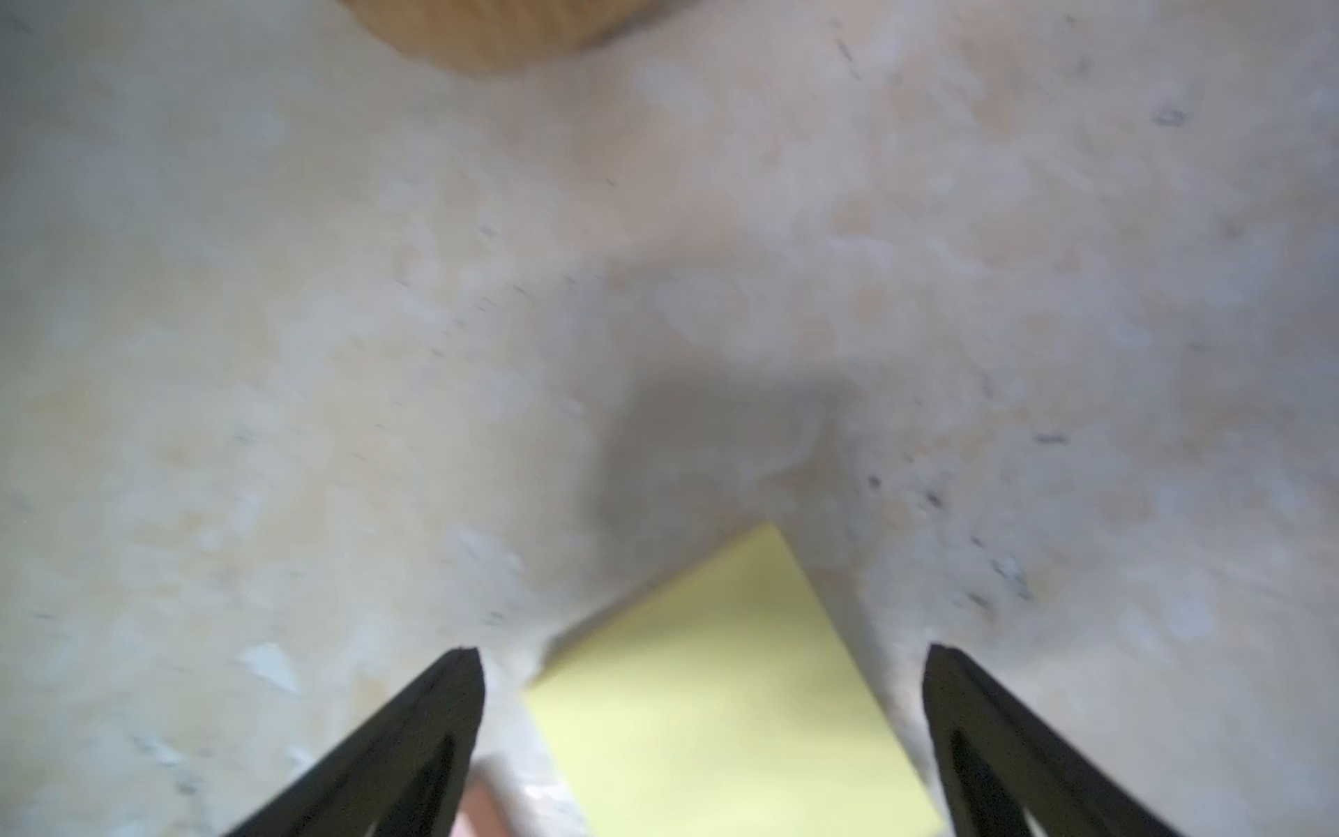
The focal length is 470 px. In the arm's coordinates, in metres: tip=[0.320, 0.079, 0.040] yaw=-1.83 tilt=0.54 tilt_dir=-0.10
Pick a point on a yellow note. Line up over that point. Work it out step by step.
Yellow note: pixel (724, 710)
Where the gripper would land: (704, 618)
Offset right in the picture ≈ 0.005 m
Offset up in the picture ≈ -0.022 m
Picture right, in the arm's axes = (cos(yaw), sin(yaw)) = (cos(-1.83), sin(-1.83)) = (-0.256, -0.967)
Picture up, in the arm's axes = (-sin(yaw), cos(yaw)) = (0.967, -0.256)
Move = offset right × picture right + offset up × picture up = 0.005 × (-0.256, -0.967) + (-0.022) × (0.967, -0.256) = (-0.023, 0.001) m
Goal = tip + move = (0.320, 0.079) + (-0.023, 0.001) = (0.297, 0.080) m
Distance to move = √((-0.023)² + 0.001²) = 0.023 m
Lined up before moving (within 0.02 m)? 0.023 ≥ 0.02, so no
